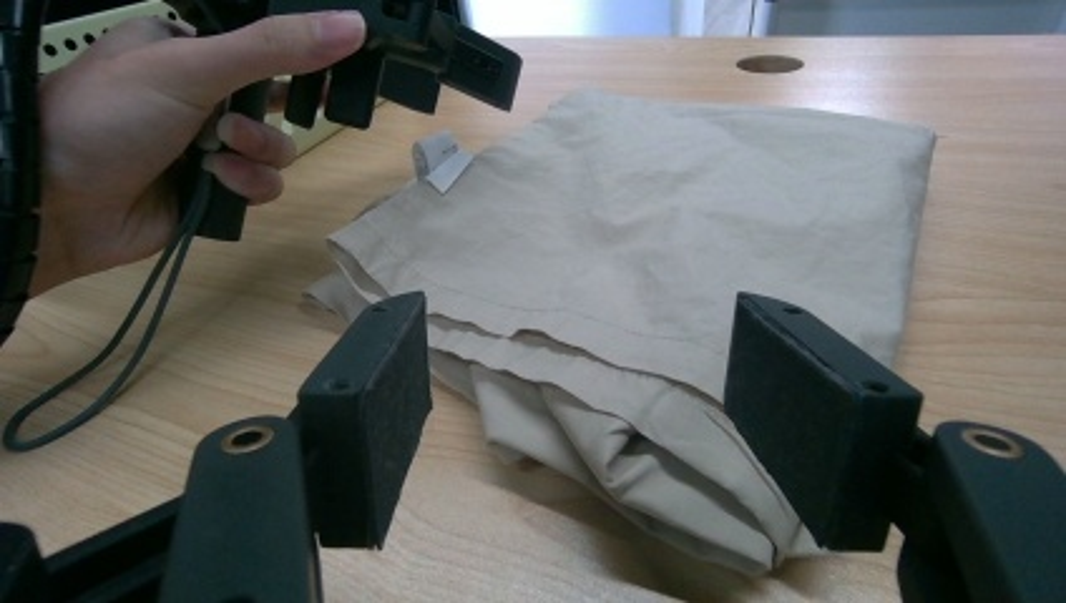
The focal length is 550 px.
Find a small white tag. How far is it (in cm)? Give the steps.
Pixel: (441, 159)
Edges: (421, 142), (457, 178)
Size in pixels = sqrt((457 - 421)^2 + (178 - 142)^2) = 51 px
Real size ≈ 2.1 cm
Depth = focal length * real size / size in pixels = 550 * 2.1 / 51 = 22.6 cm
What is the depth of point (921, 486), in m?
0.065
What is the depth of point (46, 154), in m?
0.161
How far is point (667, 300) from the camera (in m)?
0.172
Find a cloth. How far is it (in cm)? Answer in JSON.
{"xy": [649, 207], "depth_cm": 22.5}
